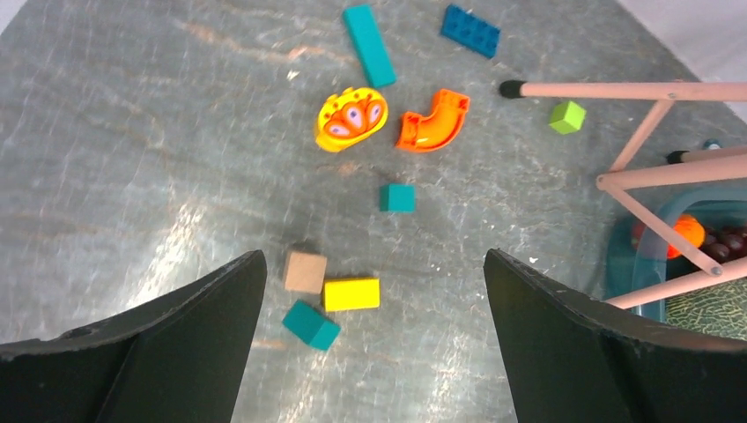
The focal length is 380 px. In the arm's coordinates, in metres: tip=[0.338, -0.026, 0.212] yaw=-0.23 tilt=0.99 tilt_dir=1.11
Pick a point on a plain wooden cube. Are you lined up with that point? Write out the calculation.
Plain wooden cube: at (304, 266)
Spot straight below the gripper: (300, 250)
Offset right in the image: about -0.001 m
Offset up in the image: about -0.013 m
Image right, in the arm's axes = (cos(yaw), sin(yaw)) = (cos(-0.23), sin(-0.23)) = (0.974, -0.228)
Image up, in the arm's axes = (-sin(yaw), cos(yaw)) = (0.228, 0.974)
Move = offset right * image right + offset up * image up = -0.001 * (0.974, -0.228) + (-0.013) * (0.228, 0.974) = (-0.004, -0.012) m
Target = tip + move = (0.338, -0.026) + (-0.004, -0.012) = (0.334, -0.038) m
Distance to move = sqrt((-0.004)^2 + (-0.012)^2) = 0.013 m
Lined up (within 0.02 m)? 0.013 < 0.02, so yes
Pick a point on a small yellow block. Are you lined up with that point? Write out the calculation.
Small yellow block: at (351, 294)
Spot straight below the gripper: (300, 250)
Offset right in the image: about 0.043 m
Offset up in the image: about -0.039 m
Image right, in the arm's axes = (cos(yaw), sin(yaw)) = (cos(-0.23), sin(-0.23)) = (0.974, -0.228)
Image up, in the arm's axes = (-sin(yaw), cos(yaw)) = (0.228, 0.974)
Move = offset right * image right + offset up * image up = 0.043 * (0.974, -0.228) + (-0.039) * (0.228, 0.974) = (0.033, -0.048) m
Target = tip + move = (0.338, -0.026) + (0.033, -0.048) = (0.371, -0.074) m
Distance to move = sqrt(0.033^2 + (-0.048)^2) = 0.058 m
Lined up (within 0.02 m)? 0.058 >= 0.02, so no
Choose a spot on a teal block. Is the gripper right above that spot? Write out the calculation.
Teal block: at (314, 330)
Spot straight below the gripper: (300, 250)
Offset right in the image: about 0.009 m
Offset up in the image: about -0.067 m
Image right, in the arm's axes = (cos(yaw), sin(yaw)) = (cos(-0.23), sin(-0.23)) = (0.974, -0.228)
Image up, in the arm's axes = (-sin(yaw), cos(yaw)) = (0.228, 0.974)
Move = offset right * image right + offset up * image up = 0.009 * (0.974, -0.228) + (-0.067) * (0.228, 0.974) = (-0.007, -0.067) m
Target = tip + move = (0.338, -0.026) + (-0.007, -0.067) = (0.331, -0.093) m
Distance to move = sqrt((-0.007)^2 + (-0.067)^2) = 0.067 m
Lined up (within 0.02 m)? 0.067 >= 0.02, so no
